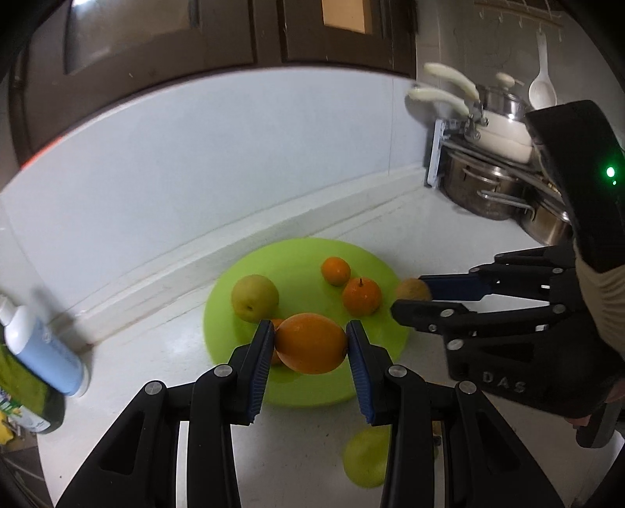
- Starting your eye at the brown speckled fruit @ (412,289) in the image and moving it to the yellow-green pear, does your gaze move left or right?
- left
- If an outpainting tool extended the scene outward past the green fruit @ (365,457), away from the yellow-green pear, which border would grow, left or right?
- right
- If a depth map placed the green fruit @ (365,457) at the distance where the yellow-green pear really is, would the mapped distance for the green fruit @ (365,457) be too low or too high?
- too high
- A gripper starting at the camera moves straight at a fixed speed. Which of the yellow-green pear or the green fruit @ (365,457) takes more time to reach?
- the yellow-green pear
